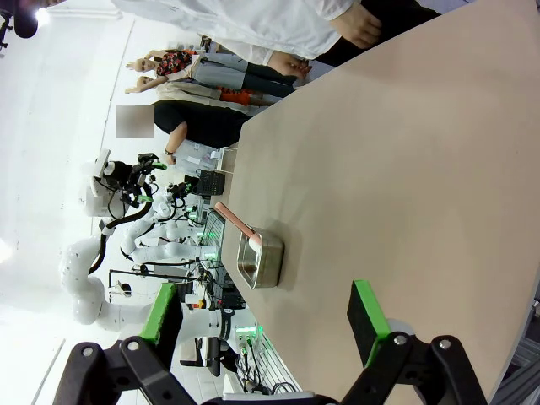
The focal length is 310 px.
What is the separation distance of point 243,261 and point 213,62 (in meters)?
2.56

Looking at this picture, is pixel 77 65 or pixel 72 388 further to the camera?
pixel 77 65

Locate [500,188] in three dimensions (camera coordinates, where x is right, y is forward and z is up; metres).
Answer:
(0.205, 0.219, 0.018)

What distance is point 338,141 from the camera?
19.89 inches

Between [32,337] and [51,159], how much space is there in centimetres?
255.4

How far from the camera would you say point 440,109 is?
0.975 ft

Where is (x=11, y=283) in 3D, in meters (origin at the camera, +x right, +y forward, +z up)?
(-4.120, 3.495, -1.197)

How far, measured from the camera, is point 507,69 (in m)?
0.21

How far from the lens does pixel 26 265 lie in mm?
3630

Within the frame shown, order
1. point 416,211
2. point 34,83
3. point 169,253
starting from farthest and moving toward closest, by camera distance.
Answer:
point 34,83 > point 169,253 > point 416,211

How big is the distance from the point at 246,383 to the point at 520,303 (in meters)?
1.17

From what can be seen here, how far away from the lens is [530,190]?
0.619 ft

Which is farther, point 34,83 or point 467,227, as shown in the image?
point 34,83

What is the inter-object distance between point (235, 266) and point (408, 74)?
83.0 cm

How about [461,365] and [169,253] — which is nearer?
[461,365]

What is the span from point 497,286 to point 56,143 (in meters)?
4.96

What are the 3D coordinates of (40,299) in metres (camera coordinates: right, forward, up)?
(-3.628, 3.718, -1.428)

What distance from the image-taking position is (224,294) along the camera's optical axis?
223.1cm

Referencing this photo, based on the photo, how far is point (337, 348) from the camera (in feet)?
1.38

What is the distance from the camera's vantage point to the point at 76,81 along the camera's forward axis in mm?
3680

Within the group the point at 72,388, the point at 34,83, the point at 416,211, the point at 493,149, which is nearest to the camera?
the point at 72,388

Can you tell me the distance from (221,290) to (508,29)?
7.442ft

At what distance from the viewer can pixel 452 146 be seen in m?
0.28
